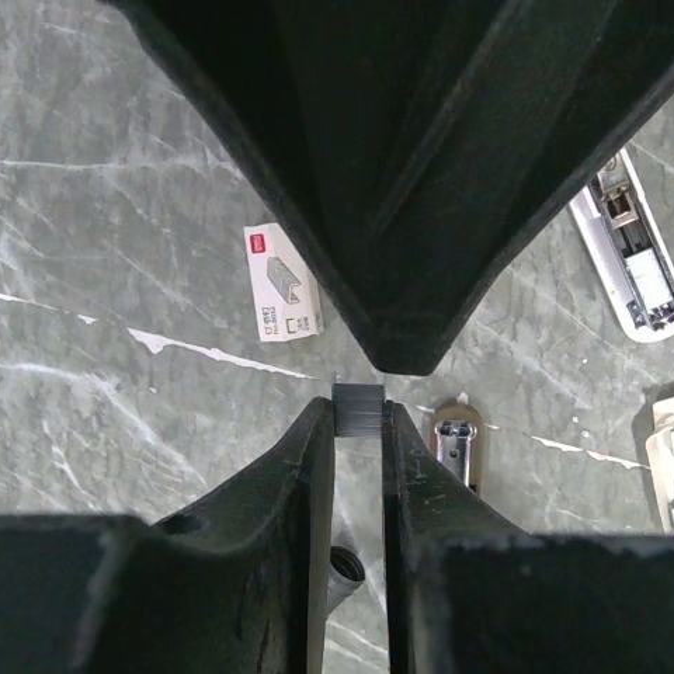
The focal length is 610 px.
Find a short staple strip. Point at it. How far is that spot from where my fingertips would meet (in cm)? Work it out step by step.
Where the fingertips would meet: at (361, 412), depth: about 14.9 cm
Short staple strip: at (358, 407), depth: about 14.0 cm
Forward = object depth - fingertip depth = 14.0 - 14.9 = -0.9 cm
Right of the fingertips: about 0.0 cm
Down from the fingertips: about -0.2 cm
Straight-line distance = sqrt(forward^2 + right^2 + down^2) = sqrt((-0.9)^2 + 0.0^2 + (-0.2)^2) = 0.9 cm
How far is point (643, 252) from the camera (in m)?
0.247
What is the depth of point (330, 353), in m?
0.303
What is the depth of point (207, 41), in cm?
6.7
